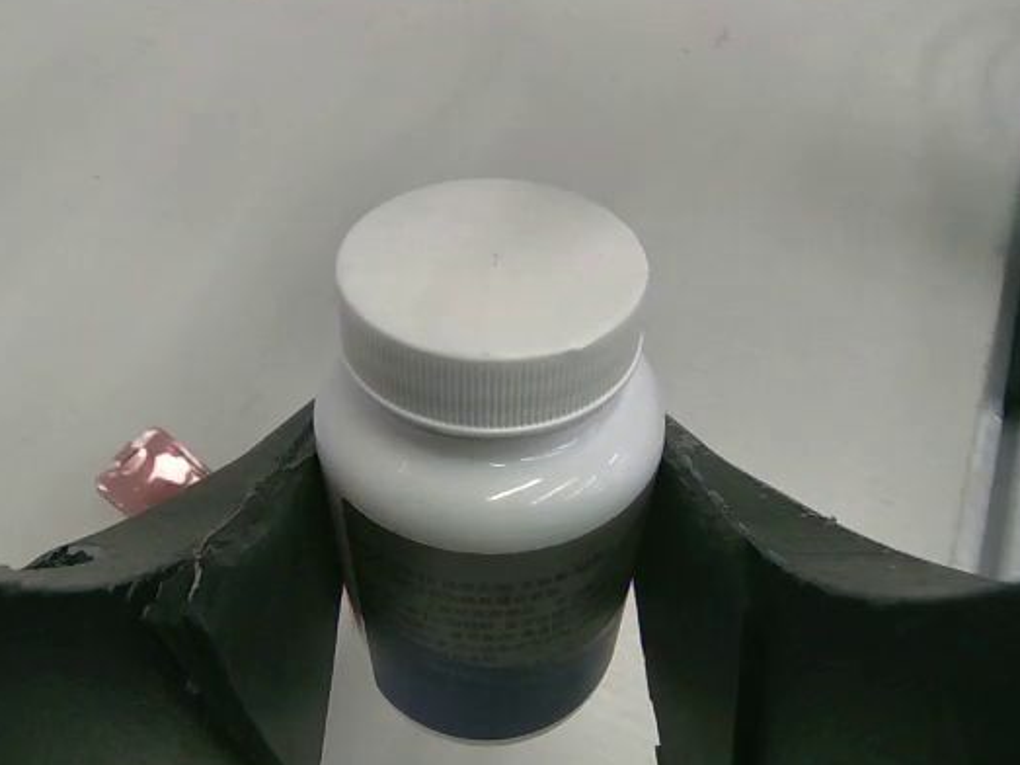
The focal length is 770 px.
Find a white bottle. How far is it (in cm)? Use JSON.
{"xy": [492, 408], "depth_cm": 8.6}
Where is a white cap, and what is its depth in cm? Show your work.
Position in the image: (492, 295)
Edges: (340, 307), (640, 307)
Size in pixels = 640 - 340 = 300 px
Real size ~ 3.5 cm
Depth = focal length * real size / size in pixels = 770 * 3.5 / 300 = 9.0 cm
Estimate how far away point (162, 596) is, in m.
0.06
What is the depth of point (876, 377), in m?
0.32
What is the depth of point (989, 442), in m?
0.31
